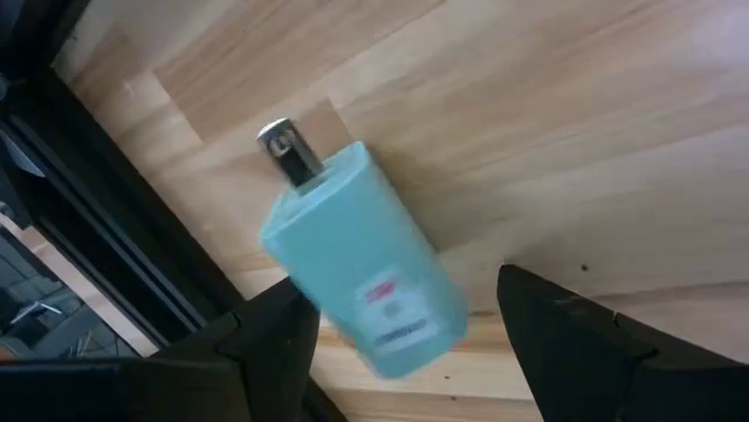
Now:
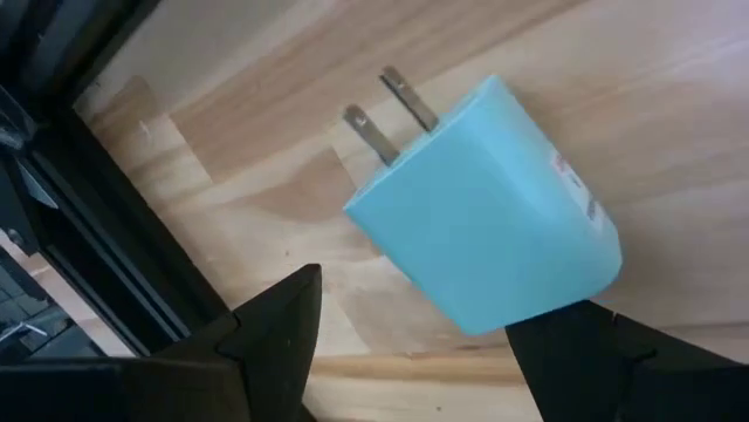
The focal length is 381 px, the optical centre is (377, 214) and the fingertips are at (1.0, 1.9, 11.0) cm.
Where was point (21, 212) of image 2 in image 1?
[7, 182]
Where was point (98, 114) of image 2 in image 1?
[79, 73]
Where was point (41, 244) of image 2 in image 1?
[33, 216]
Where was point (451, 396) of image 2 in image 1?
[459, 364]
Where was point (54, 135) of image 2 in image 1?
[30, 96]
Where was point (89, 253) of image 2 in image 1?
[82, 225]
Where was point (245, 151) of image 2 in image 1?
[233, 109]
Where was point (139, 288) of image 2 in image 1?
[137, 262]
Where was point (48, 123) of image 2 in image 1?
[22, 81]
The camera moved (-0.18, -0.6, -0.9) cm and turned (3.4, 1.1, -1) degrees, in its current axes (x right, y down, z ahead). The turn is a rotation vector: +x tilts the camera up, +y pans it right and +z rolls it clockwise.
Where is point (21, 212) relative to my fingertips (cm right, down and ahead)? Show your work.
Same point in image 1: (7, 182)
Lens distortion: small
Without the rotation = (7, 182) rotated by (-3.4, -1.1, 1) degrees = (-6, 198)
Shift in x = -6 − 21 = -27 px
Pixels from centre = -6 − 377 = -383 px
Depth = (focal length × move right − pixels from centre × move ahead) / shift = (381 × (-0.18) − (-383) × (-0.9)) / (-27) = (-68.58 − 344.7) / (-27) = -413.28 / (-27) = 15.3 cm
Right of the camera ≈ -14.5 cm
Down from the camera ≈ -0.1 cm
Offset = (right, down, depth) − fingertips = (-14.5, -0.1, 15.3) − (1.0, 1.9, 11.0) = (-15.5, -2.0, 4.3) cm
Would closing now pinch that exact spot? no
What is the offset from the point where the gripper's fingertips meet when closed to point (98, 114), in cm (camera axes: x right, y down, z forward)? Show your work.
Same point in image 1: (79, 73)
Lens distortion: small
Without the rotation = (79, 73) rotated by (-3.4, -1.1, 1) degrees = (76, 91)
Shift in y = 91 − 114 = -23 px
Pixels from centre = 91 − 214 = -123 px
Depth = (focal length × move down − pixels from centre × move ahead) / shift = (381 × (-0.6) − (-123) × (-0.9)) / (-23) = (-228.6 − 110.7) / (-23) = -339.3 / (-23) = 14.8 cm
Right of the camera ≈ -11.0 cm
Down from the camera ≈ -4.0 cm
Offset = (right, down, depth) − fingertips = (-11.0, -4.0, 14.8) − (1.0, 1.9, 11.0) = (-12.0, -5.9, 3.8) cm
Would closing now pinch that exact spot? no
